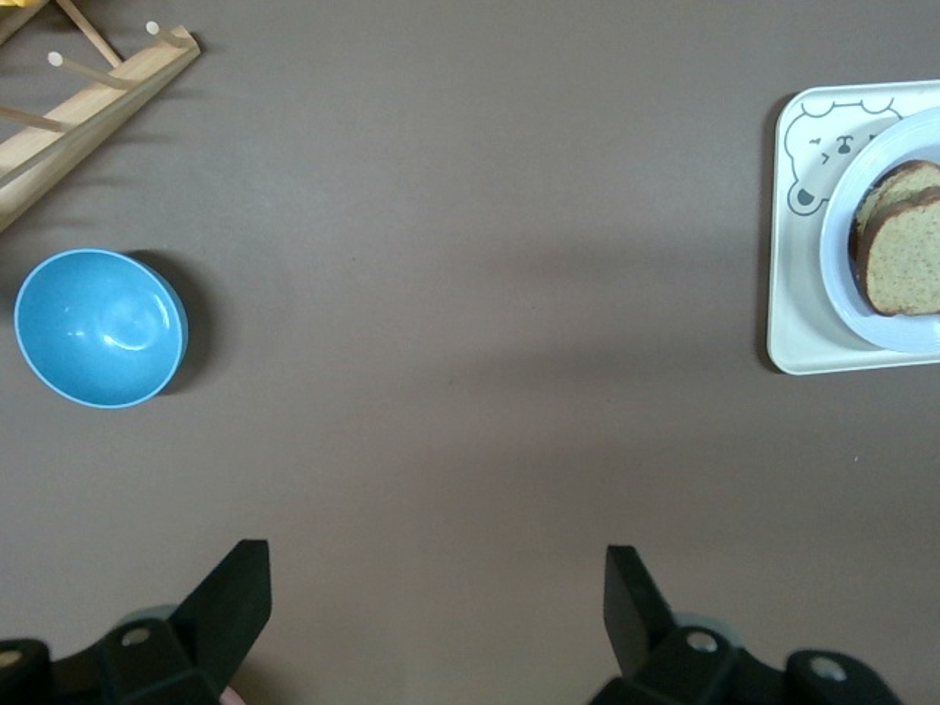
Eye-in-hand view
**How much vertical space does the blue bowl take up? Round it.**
5cm

